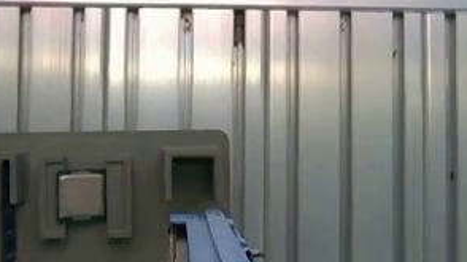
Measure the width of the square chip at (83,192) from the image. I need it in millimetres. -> approximately 32 mm
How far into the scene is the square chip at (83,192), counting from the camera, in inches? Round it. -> approximately 18 in
